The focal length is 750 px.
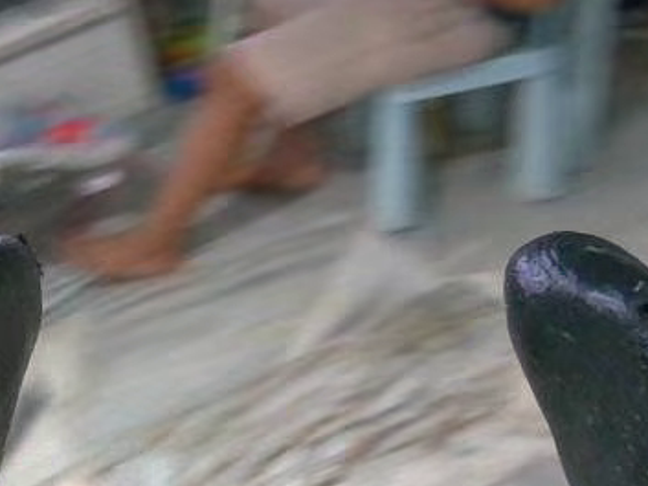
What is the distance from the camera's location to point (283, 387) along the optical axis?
3.563 ft

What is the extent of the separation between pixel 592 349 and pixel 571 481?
18mm

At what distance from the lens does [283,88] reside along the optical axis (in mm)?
1083

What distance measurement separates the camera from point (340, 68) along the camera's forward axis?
1.085 m

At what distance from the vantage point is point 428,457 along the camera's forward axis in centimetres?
98.9

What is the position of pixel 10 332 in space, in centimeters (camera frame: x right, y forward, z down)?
(-3.8, 8.7, 1.1)

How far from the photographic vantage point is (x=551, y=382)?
0.095 m

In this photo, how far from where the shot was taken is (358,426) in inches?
40.58

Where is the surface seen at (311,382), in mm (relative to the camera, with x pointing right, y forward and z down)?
(-21, 1091, 201)

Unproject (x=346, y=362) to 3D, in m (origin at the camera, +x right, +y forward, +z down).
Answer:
(0.029, 1.112, 0.174)

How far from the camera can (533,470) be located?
3.177 feet

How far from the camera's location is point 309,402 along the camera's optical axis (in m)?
1.064

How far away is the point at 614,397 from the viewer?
0.081m
